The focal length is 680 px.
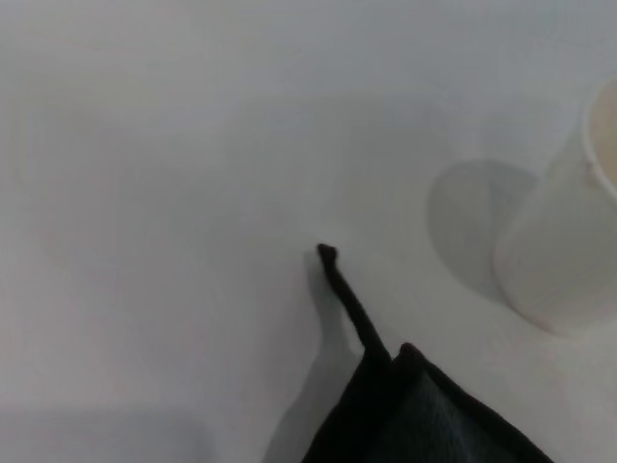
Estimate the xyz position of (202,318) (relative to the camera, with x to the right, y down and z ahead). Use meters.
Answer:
(-0.037, 0.030, 0.234)

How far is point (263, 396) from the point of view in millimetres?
225

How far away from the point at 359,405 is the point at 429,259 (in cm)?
7.1

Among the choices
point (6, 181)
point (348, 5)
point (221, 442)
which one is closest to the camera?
point (221, 442)

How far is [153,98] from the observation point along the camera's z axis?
10.83 inches

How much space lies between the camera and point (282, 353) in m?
0.235

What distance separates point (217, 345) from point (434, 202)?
0.113 m

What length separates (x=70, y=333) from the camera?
0.722ft

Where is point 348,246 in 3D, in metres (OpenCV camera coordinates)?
(0.015, 0.006, 0.263)

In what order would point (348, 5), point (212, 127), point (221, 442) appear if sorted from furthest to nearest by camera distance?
point (348, 5) → point (212, 127) → point (221, 442)

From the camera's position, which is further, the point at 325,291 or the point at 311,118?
the point at 311,118

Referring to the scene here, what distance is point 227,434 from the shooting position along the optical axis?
8.52 inches

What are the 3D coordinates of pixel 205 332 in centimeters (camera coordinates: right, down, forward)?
(-3.5, 3.4, 23.1)

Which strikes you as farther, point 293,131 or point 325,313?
point 293,131

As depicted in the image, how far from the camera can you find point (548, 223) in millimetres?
236

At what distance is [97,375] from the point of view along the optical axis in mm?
215

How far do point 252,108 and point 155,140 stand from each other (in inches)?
1.76

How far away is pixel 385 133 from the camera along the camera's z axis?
0.298 meters

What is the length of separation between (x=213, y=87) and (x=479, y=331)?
0.147 meters

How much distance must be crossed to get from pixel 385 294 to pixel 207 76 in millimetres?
119

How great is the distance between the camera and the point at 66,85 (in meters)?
0.267

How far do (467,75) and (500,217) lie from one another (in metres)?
0.080

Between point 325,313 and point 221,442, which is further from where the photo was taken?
point 325,313
